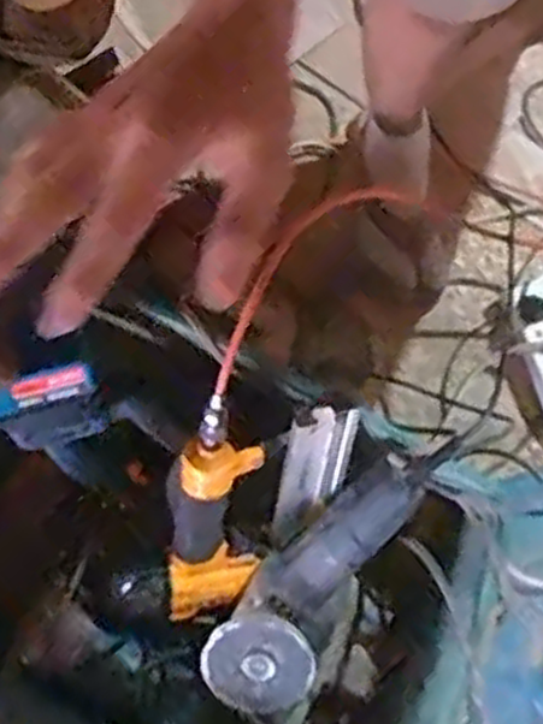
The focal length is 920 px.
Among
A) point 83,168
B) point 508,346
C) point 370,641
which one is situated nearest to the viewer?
point 83,168

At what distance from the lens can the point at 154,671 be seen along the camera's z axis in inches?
38.52

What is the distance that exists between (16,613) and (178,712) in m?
0.197

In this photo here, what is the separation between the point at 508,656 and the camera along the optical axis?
3.592 ft

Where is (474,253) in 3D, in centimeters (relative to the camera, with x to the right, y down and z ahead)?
(26.9, -15.0, 122.6)

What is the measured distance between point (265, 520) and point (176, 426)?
0.132 meters

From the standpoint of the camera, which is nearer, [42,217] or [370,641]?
[42,217]

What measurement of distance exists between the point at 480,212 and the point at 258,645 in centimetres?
63.4

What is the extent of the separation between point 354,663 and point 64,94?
0.671 metres

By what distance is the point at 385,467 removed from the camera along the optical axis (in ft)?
2.957

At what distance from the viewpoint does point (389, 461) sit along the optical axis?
0.897 metres

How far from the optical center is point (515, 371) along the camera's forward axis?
1201 millimetres

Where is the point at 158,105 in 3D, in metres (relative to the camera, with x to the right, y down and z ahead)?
(-0.047, -0.107, 0.366)

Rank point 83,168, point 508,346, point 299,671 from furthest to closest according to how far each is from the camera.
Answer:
point 508,346 > point 299,671 > point 83,168

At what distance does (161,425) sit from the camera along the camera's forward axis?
3.241ft

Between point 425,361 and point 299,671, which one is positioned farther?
point 425,361

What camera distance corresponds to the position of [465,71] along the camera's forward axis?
4.070 feet

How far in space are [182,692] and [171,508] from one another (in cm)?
18.1

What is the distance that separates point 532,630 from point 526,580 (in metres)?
0.053

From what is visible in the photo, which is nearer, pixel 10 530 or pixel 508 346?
pixel 10 530

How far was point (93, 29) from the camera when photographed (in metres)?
0.714

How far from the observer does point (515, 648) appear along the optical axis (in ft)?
3.601

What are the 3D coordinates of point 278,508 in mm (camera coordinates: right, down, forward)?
(5, 140, 961)
